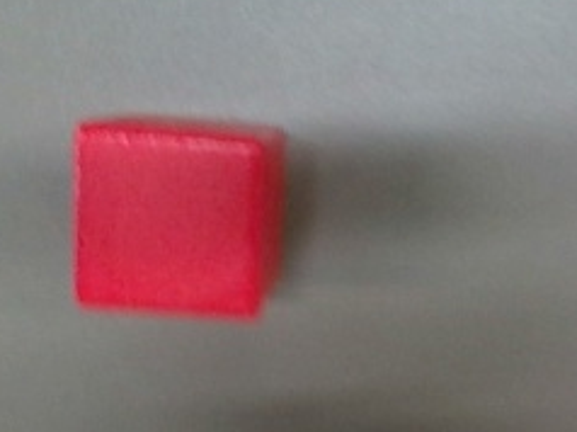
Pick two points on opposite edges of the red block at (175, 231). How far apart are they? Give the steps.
Real size ≈ 5.3 cm
Endpoints: (171, 311), (182, 119)
Size in pixels = √((182 - 171)² + (311 - 119)²) = 192 px
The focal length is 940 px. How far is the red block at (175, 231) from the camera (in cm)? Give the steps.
Distance = focal length × real size / size in pixels = 940 × 5.3 / 192 = 25.9 cm
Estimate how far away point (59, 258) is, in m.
0.298
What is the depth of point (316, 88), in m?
0.288
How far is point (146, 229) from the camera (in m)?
0.255
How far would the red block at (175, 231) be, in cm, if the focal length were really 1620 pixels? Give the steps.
Distance = focal length × real size / size in pixels = 1620 × 5.3 / 192 = 44.7 cm
